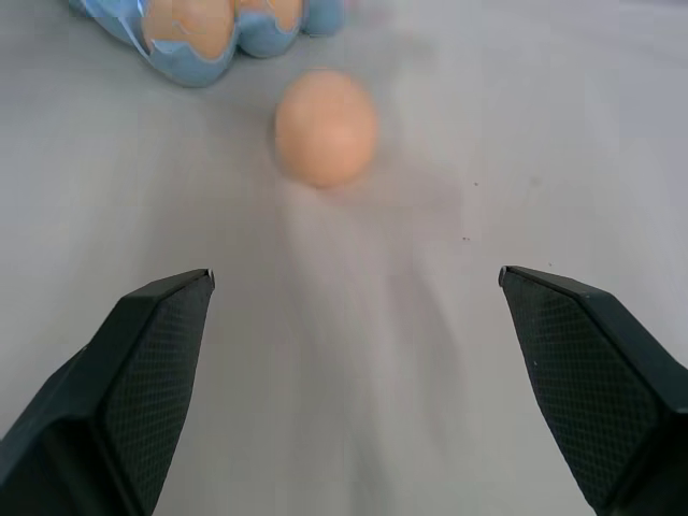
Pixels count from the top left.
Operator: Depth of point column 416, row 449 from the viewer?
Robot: It's 13 centimetres away.
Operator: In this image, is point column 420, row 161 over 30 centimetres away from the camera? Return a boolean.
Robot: False
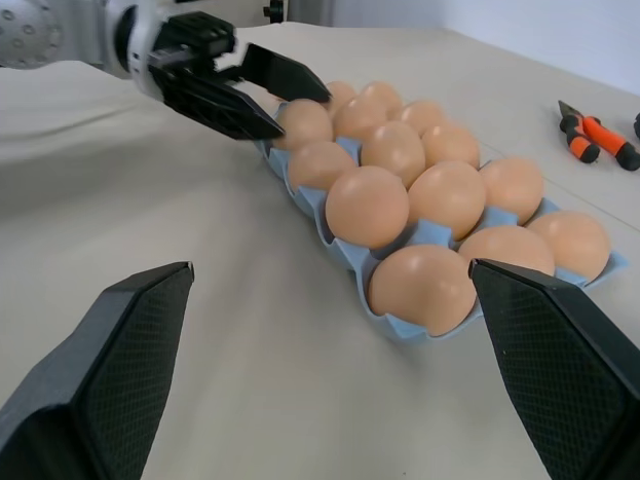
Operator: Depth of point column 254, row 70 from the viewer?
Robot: It's 30 centimetres away.
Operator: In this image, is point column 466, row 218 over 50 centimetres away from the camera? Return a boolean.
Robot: False
